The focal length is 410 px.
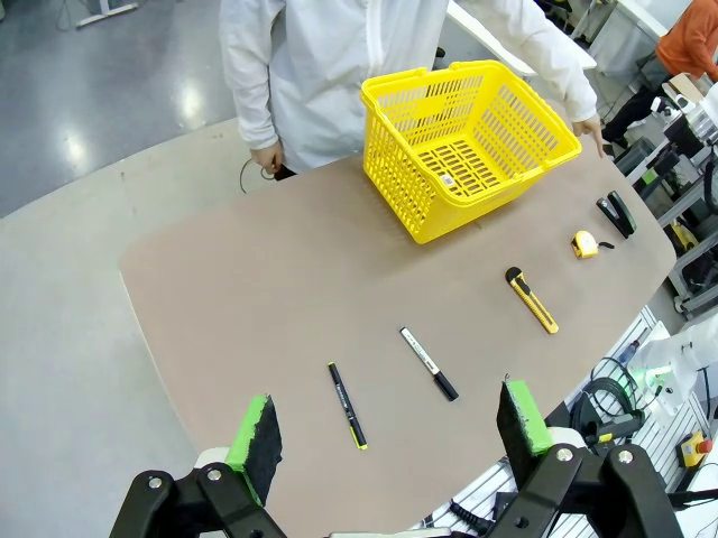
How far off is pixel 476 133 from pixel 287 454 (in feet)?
2.373

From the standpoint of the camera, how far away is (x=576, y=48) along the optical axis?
4.311 feet

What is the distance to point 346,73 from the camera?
69.3 centimetres

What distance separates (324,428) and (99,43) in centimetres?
294.5

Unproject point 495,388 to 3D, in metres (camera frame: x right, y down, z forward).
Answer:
(0.224, 0.187, 0.616)

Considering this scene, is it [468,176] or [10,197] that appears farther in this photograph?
[10,197]

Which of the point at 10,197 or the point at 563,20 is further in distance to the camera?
the point at 563,20

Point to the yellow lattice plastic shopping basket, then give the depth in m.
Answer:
[471,141], 0.832 m

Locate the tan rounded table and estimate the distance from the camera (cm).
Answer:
(257, 291), 61.0 cm

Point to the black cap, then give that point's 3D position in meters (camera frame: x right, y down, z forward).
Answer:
[445, 386], at (0.136, 0.173, 0.596)

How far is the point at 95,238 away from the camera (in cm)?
148.5

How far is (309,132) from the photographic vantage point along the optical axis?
0.832 m

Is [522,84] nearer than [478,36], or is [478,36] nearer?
[522,84]

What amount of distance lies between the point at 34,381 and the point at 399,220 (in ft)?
4.892

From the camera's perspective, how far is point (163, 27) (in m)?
2.226

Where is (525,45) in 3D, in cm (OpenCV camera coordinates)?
(34.2, -46.3, 68.5)

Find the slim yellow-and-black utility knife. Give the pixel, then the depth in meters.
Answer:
(530, 298), 0.693 meters

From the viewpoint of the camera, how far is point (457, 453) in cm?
56.2

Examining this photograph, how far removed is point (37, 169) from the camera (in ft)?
5.252

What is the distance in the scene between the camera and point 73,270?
1402mm

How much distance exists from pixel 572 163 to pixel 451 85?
443mm
